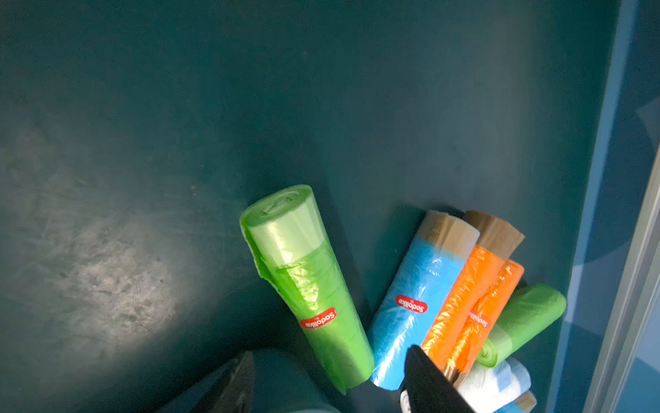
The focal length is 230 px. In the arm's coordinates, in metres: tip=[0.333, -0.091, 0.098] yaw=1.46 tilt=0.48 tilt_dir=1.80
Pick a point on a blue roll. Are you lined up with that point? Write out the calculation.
Blue roll: pixel (410, 278)
Going straight down, the gripper lands at: (293, 293)
Offset right in the picture ≈ 0.102 m
Offset up in the picture ≈ -0.024 m (as if seen from straight overhead; perspective puts the point's pixel above the landing spot)
Picture right, in the arm's axes = (cos(yaw), sin(yaw)) = (cos(1.46), sin(1.46)) = (0.111, 0.994)
Picture up, in the arm's axes = (-sin(yaw), cos(yaw)) = (-0.994, 0.111)
Move = offset right × picture right + offset up × picture up = 0.102 × (0.111, 0.994) + (-0.024) × (-0.994, 0.111) = (0.035, 0.099) m
New position = tip + move = (0.333, -0.091) + (0.035, 0.099) = (0.368, 0.008) m
Distance to move = √(0.035² + 0.099²) = 0.105 m
Lined up (within 0.02 m)? 0.105 ≥ 0.02, so no
